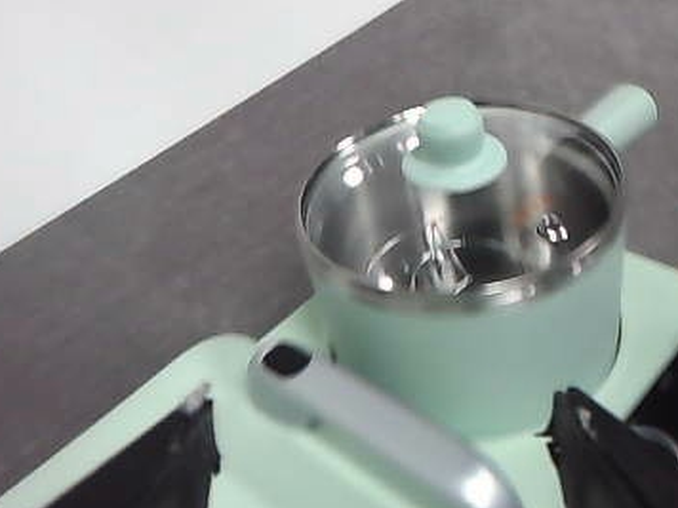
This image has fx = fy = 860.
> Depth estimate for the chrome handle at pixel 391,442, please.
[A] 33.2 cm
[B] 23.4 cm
[A]
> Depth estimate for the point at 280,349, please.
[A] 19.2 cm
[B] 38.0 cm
[B]
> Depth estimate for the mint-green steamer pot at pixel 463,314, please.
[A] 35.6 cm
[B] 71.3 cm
[A]
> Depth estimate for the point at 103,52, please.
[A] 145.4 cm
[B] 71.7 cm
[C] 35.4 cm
[B]
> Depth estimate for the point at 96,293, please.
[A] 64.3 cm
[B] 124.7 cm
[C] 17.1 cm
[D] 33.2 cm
[A]
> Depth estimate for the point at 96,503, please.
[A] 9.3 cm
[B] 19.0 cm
[A]
